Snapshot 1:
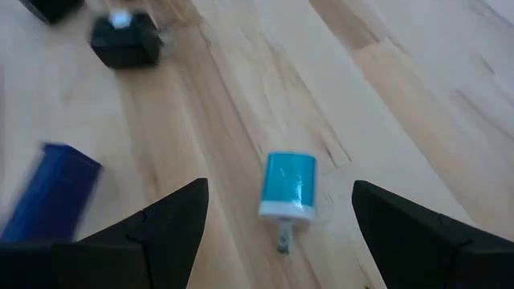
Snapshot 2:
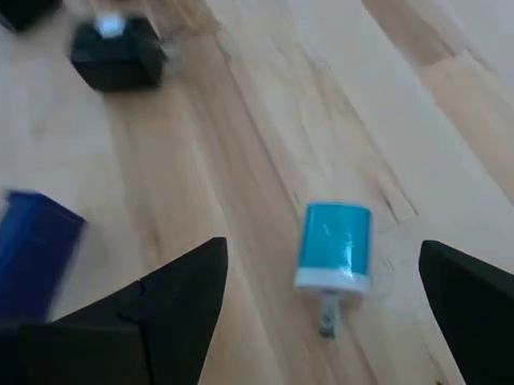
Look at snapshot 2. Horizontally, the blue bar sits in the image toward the left.
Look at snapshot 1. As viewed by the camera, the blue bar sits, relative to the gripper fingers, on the left.
